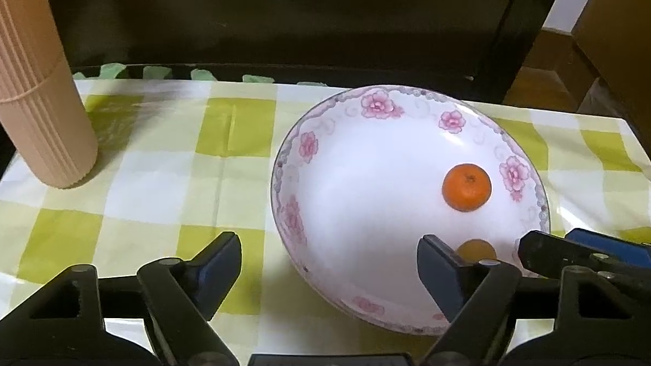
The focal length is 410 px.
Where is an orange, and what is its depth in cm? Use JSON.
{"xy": [466, 187], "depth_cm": 25.7}
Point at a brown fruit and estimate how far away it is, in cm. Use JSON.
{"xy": [477, 249], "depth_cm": 23.1}
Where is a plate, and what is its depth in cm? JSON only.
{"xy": [310, 161], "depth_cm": 27.2}
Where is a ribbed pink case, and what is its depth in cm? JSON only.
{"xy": [14, 48], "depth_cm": 16.0}
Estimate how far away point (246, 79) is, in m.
0.34
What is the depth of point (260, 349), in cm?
20.6
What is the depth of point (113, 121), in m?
0.29
